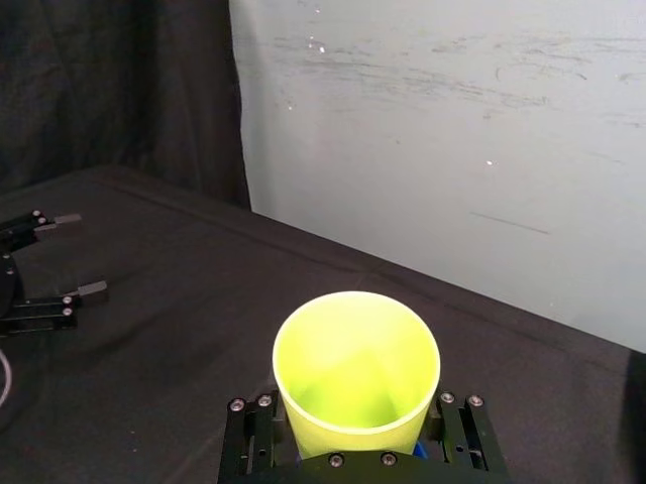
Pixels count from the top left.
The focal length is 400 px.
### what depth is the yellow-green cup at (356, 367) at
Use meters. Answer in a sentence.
The yellow-green cup at (356, 367) sits 0.181 m from the camera.

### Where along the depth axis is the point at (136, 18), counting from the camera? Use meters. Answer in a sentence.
In this image, the depth of the point at (136, 18) is roughly 0.664 m.

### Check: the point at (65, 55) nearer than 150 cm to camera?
yep

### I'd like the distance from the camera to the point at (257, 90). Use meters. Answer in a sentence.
The point at (257, 90) sits 0.821 m from the camera.

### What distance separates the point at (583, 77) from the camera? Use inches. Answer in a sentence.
Seen from the camera, the point at (583, 77) lies at a depth of 19.2 in.

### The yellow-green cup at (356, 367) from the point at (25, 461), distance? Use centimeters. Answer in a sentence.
Going straight from the yellow-green cup at (356, 367) to the point at (25, 461) covers 25.9 cm.

